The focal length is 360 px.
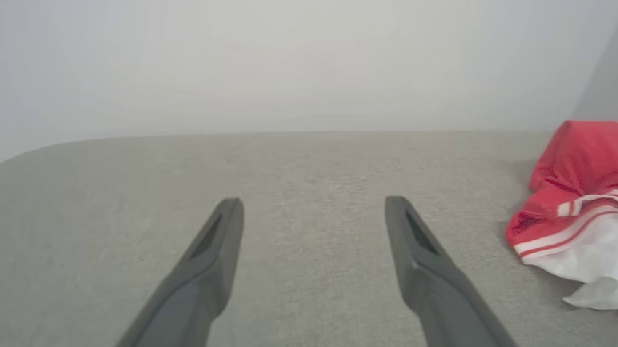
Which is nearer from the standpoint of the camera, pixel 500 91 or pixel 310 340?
pixel 310 340

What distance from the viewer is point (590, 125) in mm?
325

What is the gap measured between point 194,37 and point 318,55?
0.193 meters

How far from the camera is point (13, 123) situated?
0.562 metres

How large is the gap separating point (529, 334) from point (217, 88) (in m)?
0.515

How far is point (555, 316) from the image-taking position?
0.249 m

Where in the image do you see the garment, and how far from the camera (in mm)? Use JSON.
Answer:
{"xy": [596, 160], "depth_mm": 310}

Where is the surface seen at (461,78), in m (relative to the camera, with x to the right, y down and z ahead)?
(0.281, -0.175, 0.647)

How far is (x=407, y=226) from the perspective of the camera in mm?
92

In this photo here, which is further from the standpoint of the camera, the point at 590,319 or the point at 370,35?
the point at 370,35

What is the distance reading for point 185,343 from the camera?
0.230 ft

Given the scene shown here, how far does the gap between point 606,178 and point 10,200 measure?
1.807 ft

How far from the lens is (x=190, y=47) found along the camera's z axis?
53.9 cm

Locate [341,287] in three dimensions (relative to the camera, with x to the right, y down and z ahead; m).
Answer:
(0.023, 0.082, 0.262)

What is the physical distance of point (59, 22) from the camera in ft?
1.608

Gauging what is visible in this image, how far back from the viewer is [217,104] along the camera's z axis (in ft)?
1.957

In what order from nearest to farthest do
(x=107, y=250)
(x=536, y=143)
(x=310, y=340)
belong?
(x=310, y=340) < (x=107, y=250) < (x=536, y=143)

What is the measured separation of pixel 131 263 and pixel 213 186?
4.07 inches
